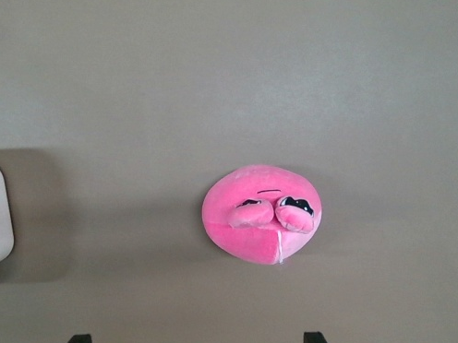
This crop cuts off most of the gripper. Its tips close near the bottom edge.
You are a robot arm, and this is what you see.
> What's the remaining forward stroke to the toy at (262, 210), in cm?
29 centimeters
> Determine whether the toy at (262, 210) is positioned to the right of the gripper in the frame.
yes
